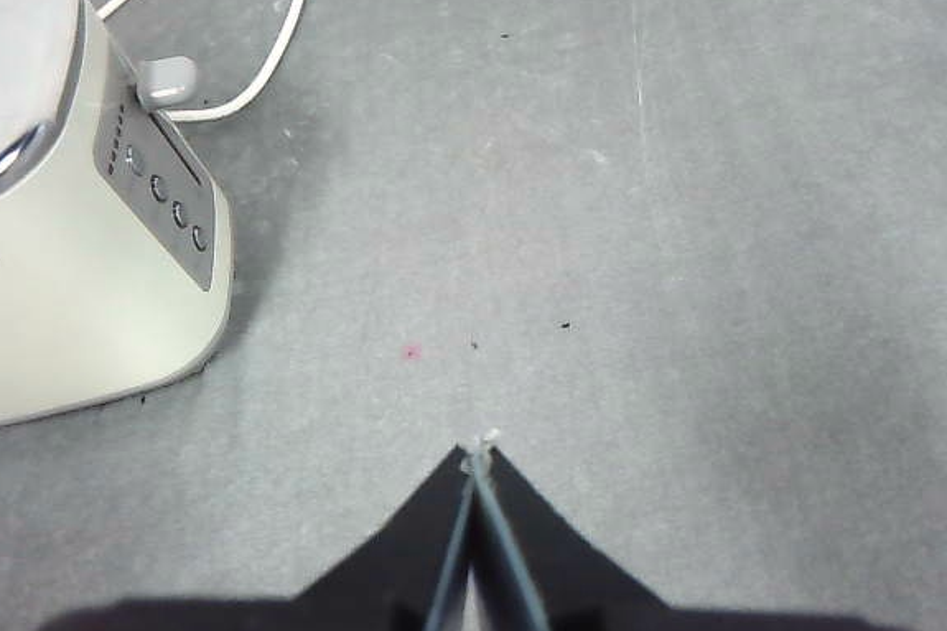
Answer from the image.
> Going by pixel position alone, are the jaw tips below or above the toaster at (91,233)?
below
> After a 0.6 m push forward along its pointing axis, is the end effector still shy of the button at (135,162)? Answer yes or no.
no
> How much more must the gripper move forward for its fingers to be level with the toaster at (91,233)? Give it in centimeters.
about 19.9 cm
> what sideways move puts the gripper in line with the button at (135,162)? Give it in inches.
6.4 in left
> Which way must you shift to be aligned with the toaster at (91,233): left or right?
left
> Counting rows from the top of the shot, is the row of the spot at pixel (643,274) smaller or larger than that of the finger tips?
smaller
